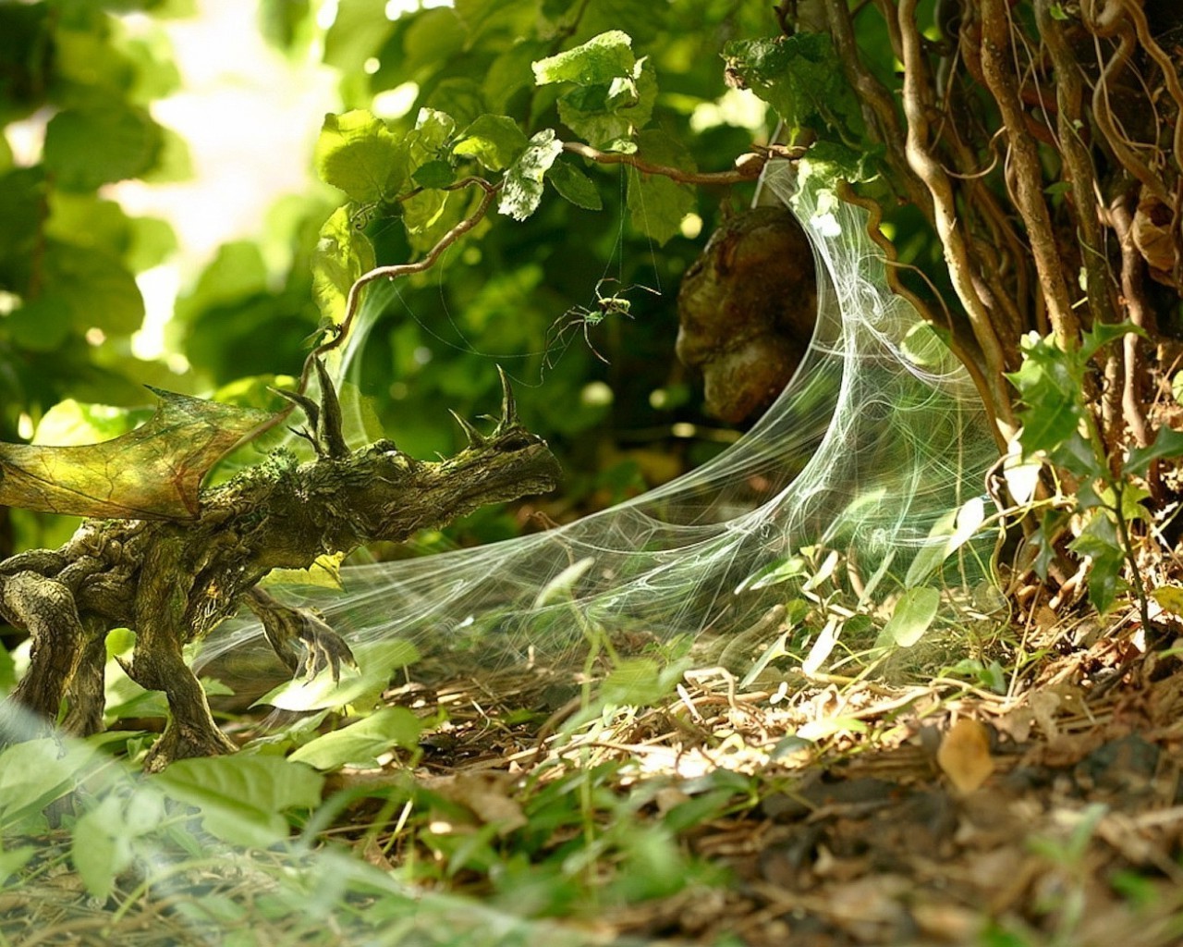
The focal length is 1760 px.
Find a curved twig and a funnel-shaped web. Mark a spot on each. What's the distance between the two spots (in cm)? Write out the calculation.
Curved twig: at (670, 172), depth ≈ 73.3 cm
Funnel-shaped web: at (738, 506), depth ≈ 84.9 cm
Offset across the image ≈ 14.6 cm
Depth offset = 84.9 - 73.3 = 11.6 cm
Total distance = sqrt(offset across the image^2 + depth offset^2) = sqrt(14.6^2 + 11.6^2) = 18.6 cm
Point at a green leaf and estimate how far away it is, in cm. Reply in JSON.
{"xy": [243, 794], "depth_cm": 58.7}
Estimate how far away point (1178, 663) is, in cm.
64.1
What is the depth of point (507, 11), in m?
0.933
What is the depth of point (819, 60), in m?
0.728
